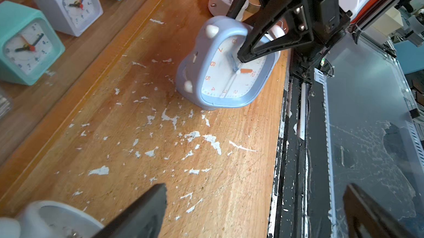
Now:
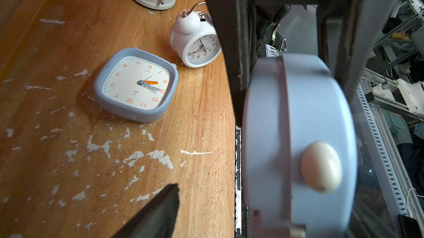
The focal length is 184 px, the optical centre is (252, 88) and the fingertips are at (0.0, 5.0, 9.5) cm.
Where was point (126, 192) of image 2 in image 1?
[182, 162]
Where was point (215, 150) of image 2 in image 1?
[258, 150]
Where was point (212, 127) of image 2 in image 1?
[258, 129]
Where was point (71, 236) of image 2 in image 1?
[139, 183]
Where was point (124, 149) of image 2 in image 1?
[186, 126]
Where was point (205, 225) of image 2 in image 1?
[241, 217]
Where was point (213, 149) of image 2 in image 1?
[256, 148]
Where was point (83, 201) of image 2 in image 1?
[151, 157]
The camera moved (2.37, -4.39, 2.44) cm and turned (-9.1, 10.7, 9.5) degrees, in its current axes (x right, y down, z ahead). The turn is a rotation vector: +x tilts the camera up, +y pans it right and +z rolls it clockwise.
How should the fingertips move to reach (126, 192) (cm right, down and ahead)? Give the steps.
Match in image 1: (182, 162)
Lens distortion: small
Corrected for the turn = (182, 162) rotated by (9.1, -10.7, -9.5) degrees = (156, 148)
Parallax in y = 148 - 192 = -44 px
Pixels from centre = 148 - 88 = 60 px
Depth = (focal length · move down - pixels from centre · move ahead) / parallax = (184 · (-4.39) - 60 · 2.44) / (-44) = (-807.76 - 146.4) / (-44) = -954.16 / (-44) = 21.7 cm
Right of the camera ≈ -15.0 cm
Down from the camera ≈ 11.6 cm
Offset = (right, down, depth) - fingertips = (-15.0, 11.6, 21.7) - (0.0, 5.0, 9.5) = (-15.0, 6.6, 12.2) cm
Between the fingers? no
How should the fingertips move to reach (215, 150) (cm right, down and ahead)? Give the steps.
Match in image 1: (258, 150)
Lens distortion: small
Corrected for the turn = (258, 150) rotated by (9.1, -10.7, -9.5) degrees = (231, 120)
Parallax in y = 120 - 150 = -30 px
Pixels from centre = 120 - 88 = 32 px
Depth = (focal length · move down - pixels from centre · move ahead) / parallax = (184 · (-4.39) - 32 · 2.44) / (-30) = (-807.76 - 78.08) / (-30) = -885.84 / (-30) = 29.5 cm
Right of the camera ≈ -6.0 cm
Down from the camera ≈ 9.5 cm
Offset = (right, down, depth) - fingertips = (-6.0, 9.5, 29.5) - (0.0, 5.0, 9.5) = (-6.0, 4.5, 20.0) cm
Between the fingers? no
